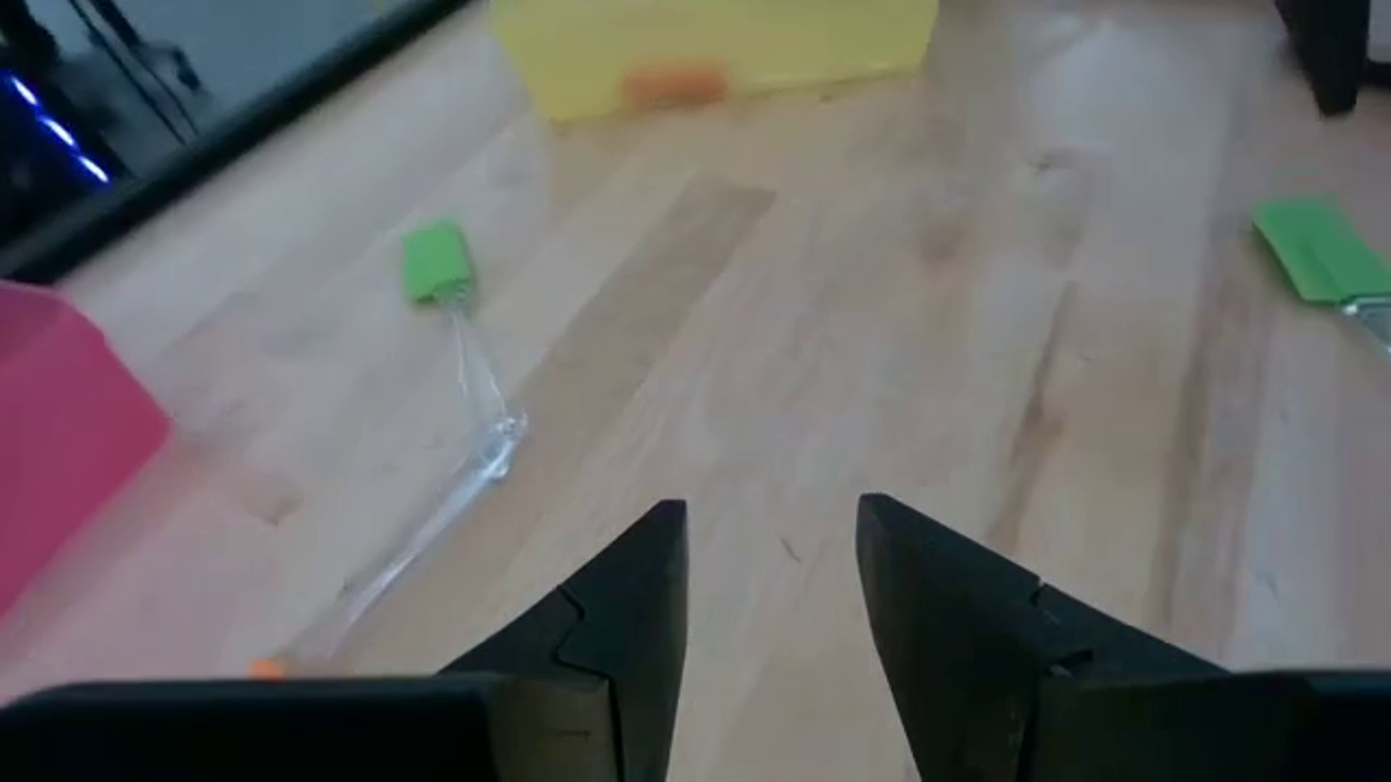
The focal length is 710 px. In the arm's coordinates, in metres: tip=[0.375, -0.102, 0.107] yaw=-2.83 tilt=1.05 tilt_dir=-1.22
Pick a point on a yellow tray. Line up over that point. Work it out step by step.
Yellow tray: at (779, 44)
Going straight down, the gripper lands at: (767, 735)
Offset right in the image: about 0.027 m
Offset up in the image: about 0.357 m
Image right, in the arm's axes = (cos(yaw), sin(yaw)) = (cos(-2.83), sin(-2.83)) = (-0.952, -0.307)
Image up, in the arm's axes = (-sin(yaw), cos(yaw)) = (0.307, -0.952)
Move = offset right * image right + offset up * image up = 0.027 * (-0.952, -0.307) + 0.357 * (0.307, -0.952) = (0.084, -0.348) m
Goal = tip + move = (0.375, -0.102) + (0.084, -0.348) = (0.459, -0.450) m
Length of the move = sqrt(0.084^2 + (-0.348)^2) = 0.358 m
Lined up before the move (within 0.02 m)? 0.358 >= 0.02, so no
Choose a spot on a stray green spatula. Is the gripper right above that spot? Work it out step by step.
Stray green spatula: at (1339, 279)
Going straight down, the gripper lands at: (767, 735)
Offset right in the image: about 0.232 m
Offset up in the image: about 0.156 m
Image right, in the arm's axes = (cos(yaw), sin(yaw)) = (cos(-2.83), sin(-2.83)) = (-0.952, -0.307)
Image up, in the arm's axes = (-sin(yaw), cos(yaw)) = (0.307, -0.952)
Move = offset right * image right + offset up * image up = 0.232 * (-0.952, -0.307) + 0.156 * (0.307, -0.952) = (-0.173, -0.220) m
Goal = tip + move = (0.375, -0.102) + (-0.173, -0.220) = (0.202, -0.322) m
Length of the move = sqrt((-0.173)^2 + (-0.220)^2) = 0.280 m
Lined up (within 0.02 m)? 0.280 >= 0.02, so no
